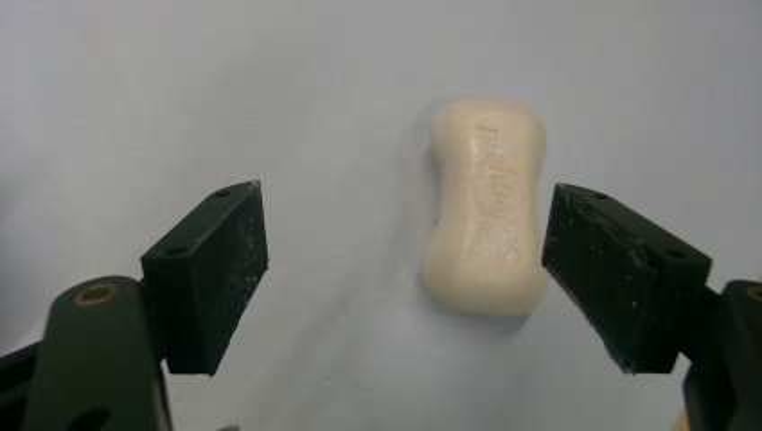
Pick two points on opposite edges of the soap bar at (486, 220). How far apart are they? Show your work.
Physical size ≈ 8.9 cm
Endpoints: (486, 101), (486, 313)
Size in the image = 313 − 101 = 212 px
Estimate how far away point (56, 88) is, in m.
0.195
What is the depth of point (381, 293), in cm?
17.4
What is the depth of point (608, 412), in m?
0.163
